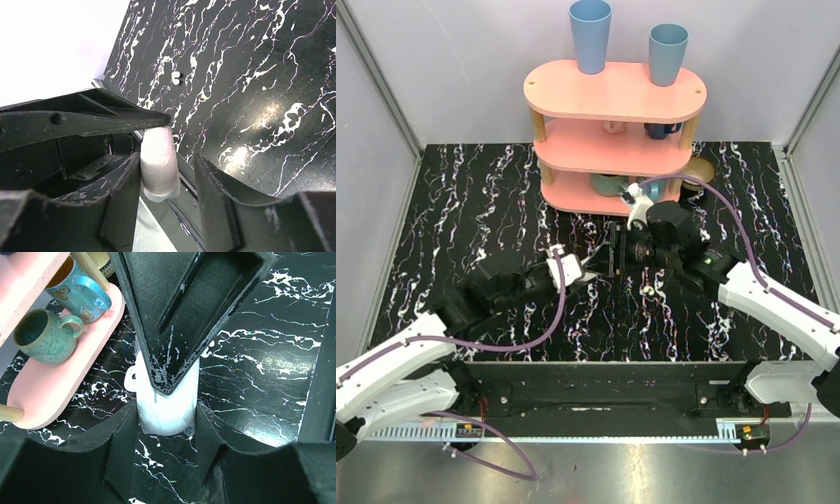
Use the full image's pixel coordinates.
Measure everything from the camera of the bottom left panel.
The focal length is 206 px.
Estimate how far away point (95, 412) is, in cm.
42.1
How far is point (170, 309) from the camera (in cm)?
9.9
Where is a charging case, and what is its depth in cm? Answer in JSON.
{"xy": [168, 409], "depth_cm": 12.6}
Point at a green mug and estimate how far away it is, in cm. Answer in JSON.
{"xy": [45, 336], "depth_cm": 38.8}
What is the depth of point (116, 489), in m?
0.085
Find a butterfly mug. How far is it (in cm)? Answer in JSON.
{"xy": [78, 291], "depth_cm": 39.8}
